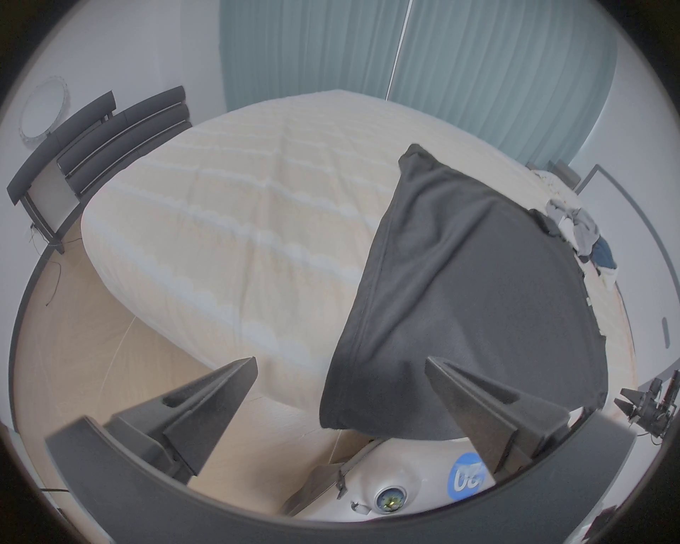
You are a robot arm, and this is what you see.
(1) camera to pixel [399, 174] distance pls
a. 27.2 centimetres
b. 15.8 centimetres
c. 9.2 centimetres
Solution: a
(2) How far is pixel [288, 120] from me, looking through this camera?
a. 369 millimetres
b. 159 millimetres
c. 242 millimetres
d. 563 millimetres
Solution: a
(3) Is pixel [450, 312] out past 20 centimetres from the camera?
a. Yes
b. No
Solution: b
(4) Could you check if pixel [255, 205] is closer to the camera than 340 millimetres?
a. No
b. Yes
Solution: b
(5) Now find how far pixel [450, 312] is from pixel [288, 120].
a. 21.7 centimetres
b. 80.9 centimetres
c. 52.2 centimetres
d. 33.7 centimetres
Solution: c
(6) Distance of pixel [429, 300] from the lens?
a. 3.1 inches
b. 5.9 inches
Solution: b
